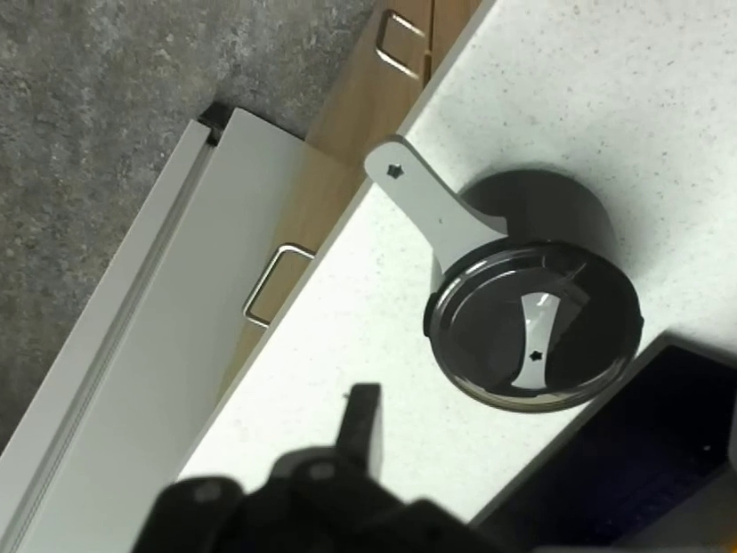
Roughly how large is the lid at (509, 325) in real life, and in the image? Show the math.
Real span ≈ 11.4 cm
Edges: (425, 324), (641, 328)
Apparent span = sqrt((641 - 425)^2 + (328 - 324)^2) = 216 px
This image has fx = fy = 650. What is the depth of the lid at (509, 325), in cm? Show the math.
Distance = focal length * real span / apparent span = 650 * 11.4 / 216 = 34.3 cm
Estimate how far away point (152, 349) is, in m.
0.825
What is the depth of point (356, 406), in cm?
14.3
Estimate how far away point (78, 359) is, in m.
0.759
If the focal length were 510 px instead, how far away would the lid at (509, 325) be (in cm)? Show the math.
Distance = focal length * real span / apparent span = 510 * 11.4 / 216 = 26.9 cm
